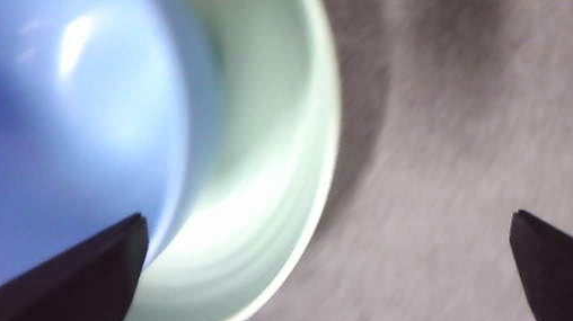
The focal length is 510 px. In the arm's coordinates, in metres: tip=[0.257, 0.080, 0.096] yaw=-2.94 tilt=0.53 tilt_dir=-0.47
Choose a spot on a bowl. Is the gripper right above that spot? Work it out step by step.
Bowl: pixel (55, 86)
Where the gripper would land: (412, 176)
Gap right in the picture ≈ -0.165 m
Gap up in the picture ≈ 0.032 m
Picture right, in the arm's axes = (cos(yaw), sin(yaw)) = (cos(-2.94), sin(-2.94)) = (-0.980, -0.200)
Picture up, in the arm's axes = (-sin(yaw), cos(yaw)) = (0.200, -0.980)
Move = gap right × picture right + gap up × picture up = -0.165 × (-0.980, -0.200) + 0.032 × (0.200, -0.980) = (0.168, 0.002) m
Target = tip + move = (0.257, 0.080) + (0.168, 0.002) = (0.425, 0.082) m
Distance to move = √(0.168² + 0.002²) = 0.168 m
Lined up (within 0.02 m)? 0.168 ≥ 0.02, so no
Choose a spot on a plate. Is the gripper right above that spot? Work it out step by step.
Plate: pixel (264, 118)
Where the gripper would land: (412, 176)
Gap right in the picture ≈ -0.061 m
Gap up in the picture ≈ 0.021 m
Picture right, in the arm's axes = (cos(yaw), sin(yaw)) = (cos(-2.94), sin(-2.94)) = (-0.980, -0.200)
Picture up, in the arm's axes = (-sin(yaw), cos(yaw)) = (0.200, -0.980)
Move = gap right × picture right + gap up × picture up = -0.061 × (-0.980, -0.200) + 0.021 × (0.200, -0.980) = (0.064, -0.008) m
Target = tip + move = (0.257, 0.080) + (0.064, -0.008) = (0.321, 0.072) m
Distance to move = √(0.064² + (-0.008)²) = 0.064 m
Lined up (within 0.02 m)? 0.064 ≥ 0.02, so no
